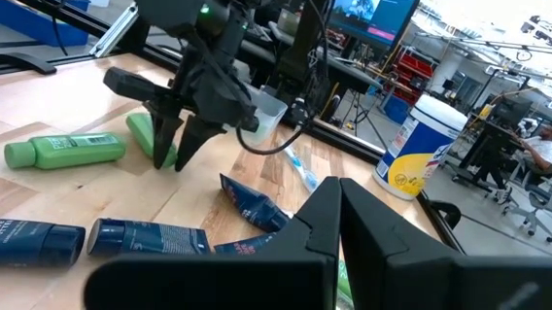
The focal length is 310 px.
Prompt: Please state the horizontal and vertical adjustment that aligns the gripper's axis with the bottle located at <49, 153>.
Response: Left 26.1 centimeters, then down 6.4 centimeters.

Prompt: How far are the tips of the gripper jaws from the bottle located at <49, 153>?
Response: About 32.2 centimeters.

